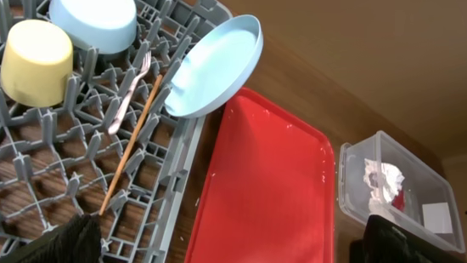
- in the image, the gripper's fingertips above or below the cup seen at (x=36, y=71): below
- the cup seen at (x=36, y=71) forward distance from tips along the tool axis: 0.22m
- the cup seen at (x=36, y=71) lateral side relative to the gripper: left
